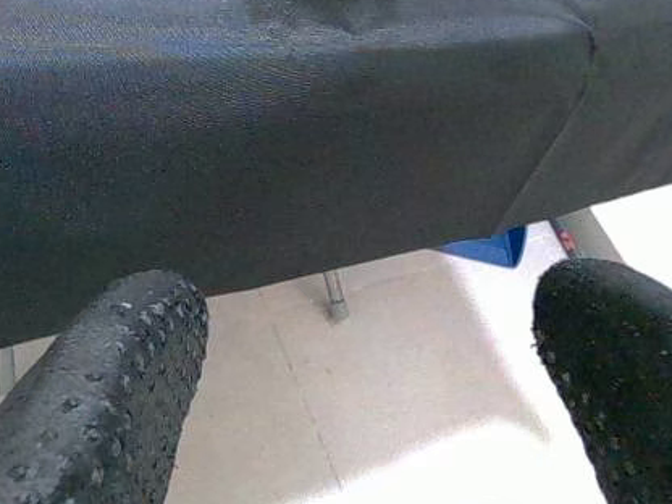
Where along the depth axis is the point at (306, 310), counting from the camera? 97.9cm
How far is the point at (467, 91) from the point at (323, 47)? 7.2cm
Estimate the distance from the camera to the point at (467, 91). 25.4cm
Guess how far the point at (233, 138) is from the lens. 21.6cm
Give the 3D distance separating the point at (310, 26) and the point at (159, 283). 13.7cm
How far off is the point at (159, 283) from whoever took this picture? 9.2cm
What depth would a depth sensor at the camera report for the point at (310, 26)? 20.5cm
